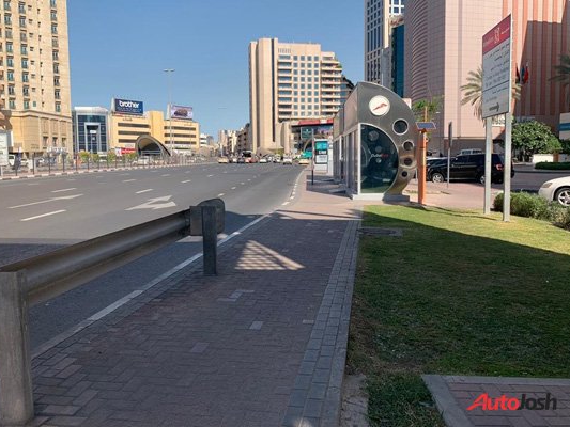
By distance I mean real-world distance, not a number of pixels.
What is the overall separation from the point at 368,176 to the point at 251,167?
168ft

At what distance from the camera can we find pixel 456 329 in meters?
5.14

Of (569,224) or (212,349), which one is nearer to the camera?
(212,349)

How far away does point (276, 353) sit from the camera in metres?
4.42

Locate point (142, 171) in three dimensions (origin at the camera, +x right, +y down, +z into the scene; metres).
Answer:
(-12.96, -3.85, 52.63)

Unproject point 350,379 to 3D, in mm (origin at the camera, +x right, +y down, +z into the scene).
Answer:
(451, 1150, 4021)

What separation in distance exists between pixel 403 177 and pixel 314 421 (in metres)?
16.6

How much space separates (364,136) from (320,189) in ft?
22.9

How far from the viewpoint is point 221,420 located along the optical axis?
3.32m

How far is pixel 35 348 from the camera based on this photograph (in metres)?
4.54

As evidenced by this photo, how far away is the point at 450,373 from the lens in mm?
4109

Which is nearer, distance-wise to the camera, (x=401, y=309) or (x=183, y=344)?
(x=183, y=344)

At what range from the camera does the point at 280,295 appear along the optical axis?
627cm

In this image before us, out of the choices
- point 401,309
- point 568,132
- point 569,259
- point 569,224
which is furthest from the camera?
point 568,132

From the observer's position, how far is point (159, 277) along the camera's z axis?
7229mm

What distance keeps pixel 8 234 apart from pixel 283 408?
30.7 ft

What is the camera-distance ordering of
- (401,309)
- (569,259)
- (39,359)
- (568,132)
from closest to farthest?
1. (39,359)
2. (401,309)
3. (569,259)
4. (568,132)

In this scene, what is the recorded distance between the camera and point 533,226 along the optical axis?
12.4 meters

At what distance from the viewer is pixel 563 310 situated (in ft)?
18.7

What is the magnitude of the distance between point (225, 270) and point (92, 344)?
120 inches

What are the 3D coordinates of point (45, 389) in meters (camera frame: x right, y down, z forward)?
(-1.55, 1.14, 3.73)

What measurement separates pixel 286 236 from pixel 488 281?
4.51 metres

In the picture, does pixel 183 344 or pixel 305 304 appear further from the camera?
pixel 305 304
